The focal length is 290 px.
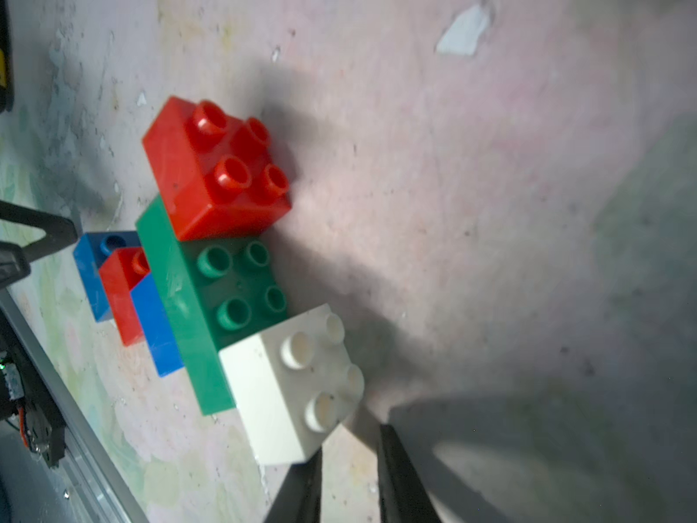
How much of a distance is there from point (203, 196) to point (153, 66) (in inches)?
4.06

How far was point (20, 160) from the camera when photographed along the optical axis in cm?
24.2

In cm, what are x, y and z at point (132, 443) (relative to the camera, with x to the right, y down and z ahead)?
(-15.1, 11.9, 19.9)

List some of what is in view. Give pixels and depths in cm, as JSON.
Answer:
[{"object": "green brick", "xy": [192, 289], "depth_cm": 8.1}, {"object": "red brick", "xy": [210, 172], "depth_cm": 7.8}, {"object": "white brick", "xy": [287, 389], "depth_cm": 6.8}]

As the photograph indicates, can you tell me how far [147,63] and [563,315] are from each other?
0.611 feet

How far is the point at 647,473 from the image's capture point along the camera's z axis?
63 millimetres

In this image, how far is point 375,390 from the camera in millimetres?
95

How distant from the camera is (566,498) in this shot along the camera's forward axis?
0.234 ft

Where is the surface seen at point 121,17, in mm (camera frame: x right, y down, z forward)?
(-111, -111, 143)

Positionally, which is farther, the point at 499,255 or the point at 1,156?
the point at 1,156

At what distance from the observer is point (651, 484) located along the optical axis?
0.208 feet

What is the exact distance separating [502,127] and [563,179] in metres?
0.017

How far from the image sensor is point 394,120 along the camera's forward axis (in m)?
0.082

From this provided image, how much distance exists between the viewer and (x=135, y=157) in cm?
15.1

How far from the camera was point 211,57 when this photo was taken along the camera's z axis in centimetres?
11.5

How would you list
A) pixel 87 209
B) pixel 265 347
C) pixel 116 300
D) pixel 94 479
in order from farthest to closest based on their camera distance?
pixel 94 479 → pixel 87 209 → pixel 116 300 → pixel 265 347

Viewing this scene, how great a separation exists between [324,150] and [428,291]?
5.2cm

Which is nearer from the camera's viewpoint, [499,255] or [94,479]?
[499,255]
